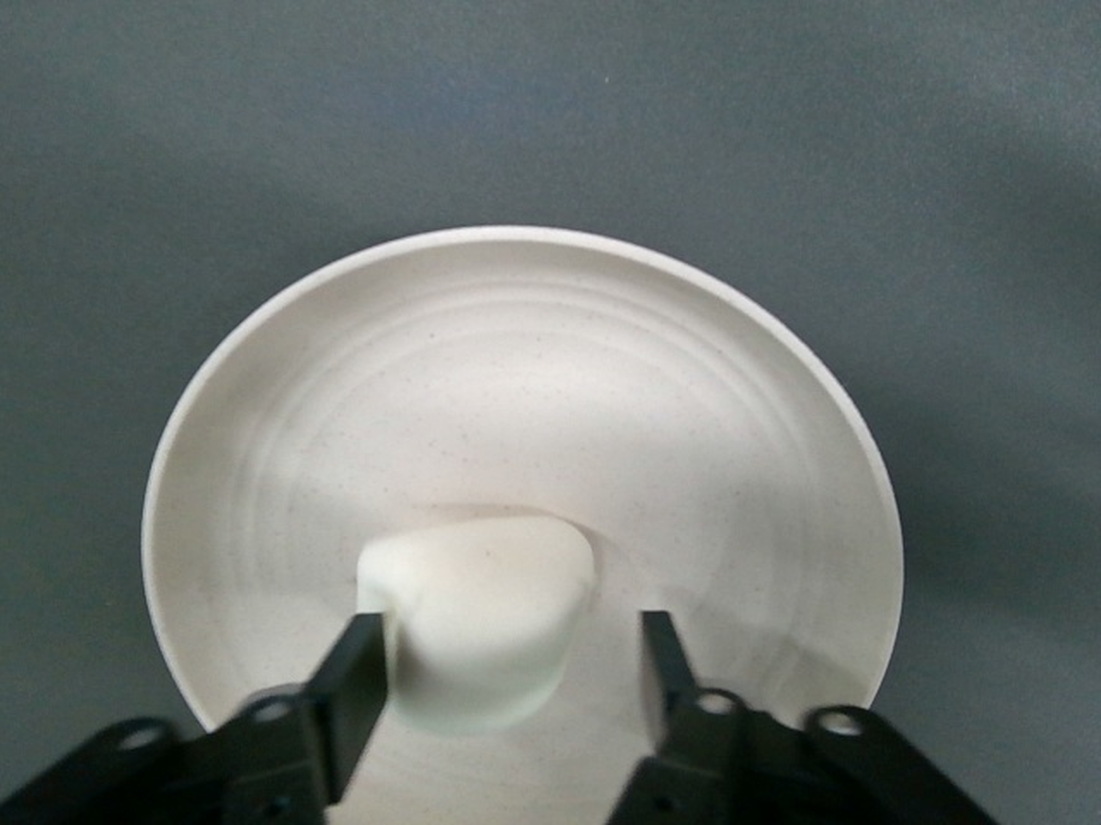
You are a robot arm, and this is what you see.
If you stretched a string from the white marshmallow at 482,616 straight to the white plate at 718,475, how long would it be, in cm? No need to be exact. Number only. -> 8
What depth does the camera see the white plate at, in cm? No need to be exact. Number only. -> 19
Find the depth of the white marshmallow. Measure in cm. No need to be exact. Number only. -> 16
